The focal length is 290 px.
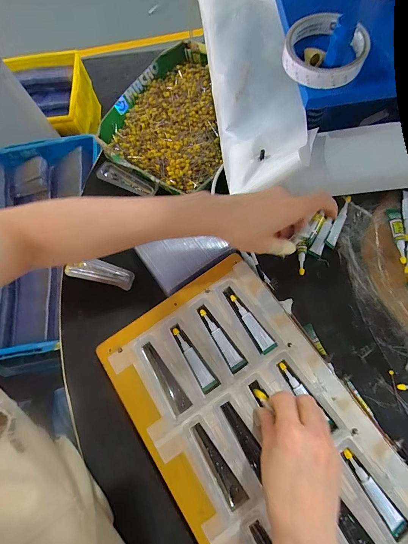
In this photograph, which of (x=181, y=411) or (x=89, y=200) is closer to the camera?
(x=89, y=200)

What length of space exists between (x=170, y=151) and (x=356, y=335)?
1.254 feet

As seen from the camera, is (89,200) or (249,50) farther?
(249,50)

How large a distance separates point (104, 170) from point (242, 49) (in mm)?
287

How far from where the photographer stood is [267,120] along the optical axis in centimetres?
38.9

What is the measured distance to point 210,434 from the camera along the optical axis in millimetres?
334

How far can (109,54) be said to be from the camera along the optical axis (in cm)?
169.4

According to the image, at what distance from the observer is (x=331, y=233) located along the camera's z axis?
1.404 ft

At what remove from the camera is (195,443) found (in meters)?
0.333

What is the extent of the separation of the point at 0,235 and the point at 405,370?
0.489m

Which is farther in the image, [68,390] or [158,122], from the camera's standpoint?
[158,122]

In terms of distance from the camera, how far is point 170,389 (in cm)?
35.3

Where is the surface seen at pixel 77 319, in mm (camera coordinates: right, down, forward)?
(-186, 70, 425)

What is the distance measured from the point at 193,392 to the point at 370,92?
0.414 metres

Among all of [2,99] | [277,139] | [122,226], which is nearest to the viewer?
[122,226]

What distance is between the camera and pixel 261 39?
1.457ft

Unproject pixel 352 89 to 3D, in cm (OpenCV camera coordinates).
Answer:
(17.2, -21.2, 33.6)

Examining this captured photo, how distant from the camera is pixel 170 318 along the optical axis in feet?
1.227

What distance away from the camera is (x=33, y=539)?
17.2cm

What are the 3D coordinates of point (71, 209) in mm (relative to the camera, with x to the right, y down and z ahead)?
(-131, -61, 285)

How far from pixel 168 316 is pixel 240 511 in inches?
8.92

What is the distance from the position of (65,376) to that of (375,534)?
1.351 ft

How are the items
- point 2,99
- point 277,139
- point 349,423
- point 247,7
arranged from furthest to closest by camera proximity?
point 2,99, point 247,7, point 277,139, point 349,423
